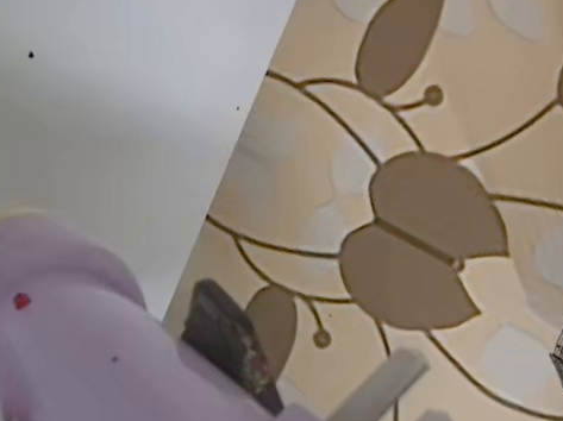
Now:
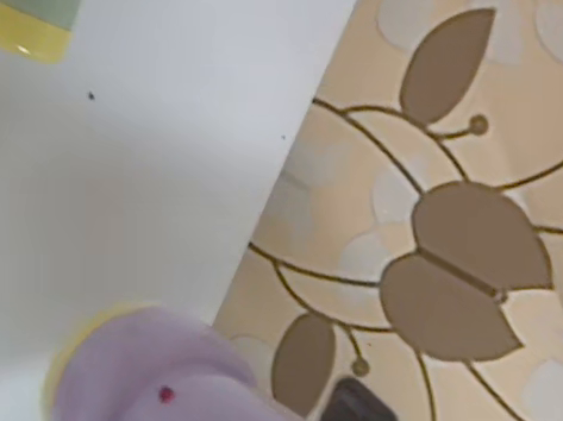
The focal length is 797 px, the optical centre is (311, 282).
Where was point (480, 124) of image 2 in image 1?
[434, 94]
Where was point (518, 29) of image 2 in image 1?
out of view
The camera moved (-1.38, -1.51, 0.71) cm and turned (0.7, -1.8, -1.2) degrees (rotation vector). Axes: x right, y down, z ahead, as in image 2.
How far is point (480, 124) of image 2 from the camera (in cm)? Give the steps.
In image 1: (434, 94)
Lens distortion: small, but non-square pixels can throw off triangulation
Depth ~ 70.4 cm
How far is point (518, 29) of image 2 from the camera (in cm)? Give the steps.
In image 1: out of view, so can't triangulate
Depth ~ 68.9 cm
